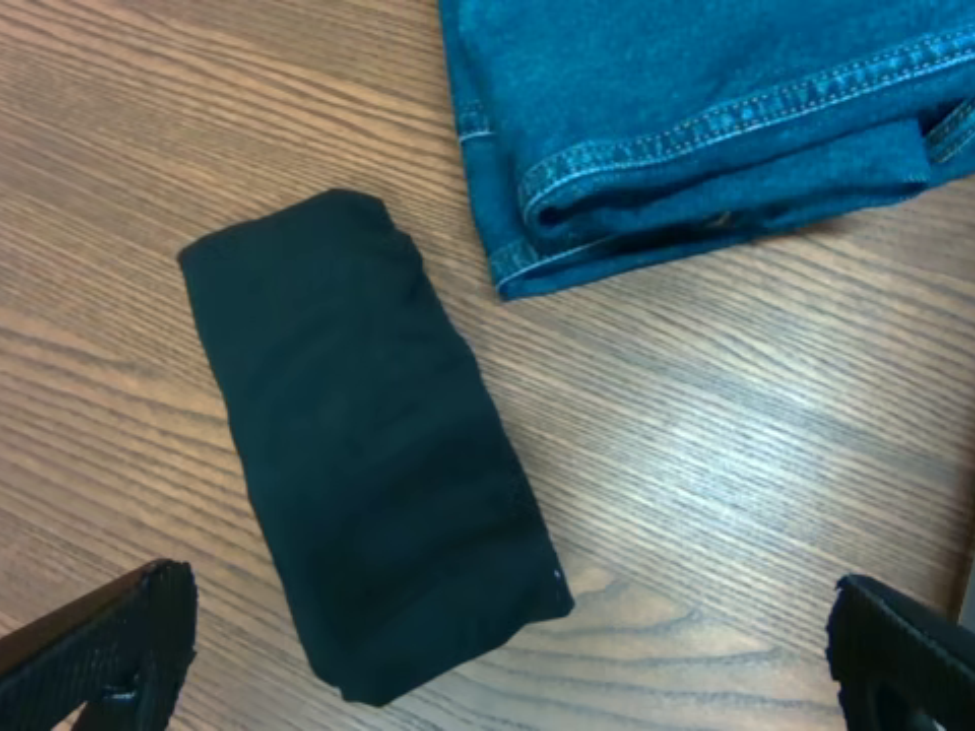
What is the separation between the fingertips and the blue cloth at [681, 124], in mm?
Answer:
around 176 mm
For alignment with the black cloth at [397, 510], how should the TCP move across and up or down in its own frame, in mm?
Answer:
40 mm to the left, 79 mm down
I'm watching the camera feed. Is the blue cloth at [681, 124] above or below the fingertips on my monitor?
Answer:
above
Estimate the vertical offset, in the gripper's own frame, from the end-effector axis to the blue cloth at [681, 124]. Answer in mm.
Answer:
48 mm up
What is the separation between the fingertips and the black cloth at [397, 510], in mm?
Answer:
around 150 mm
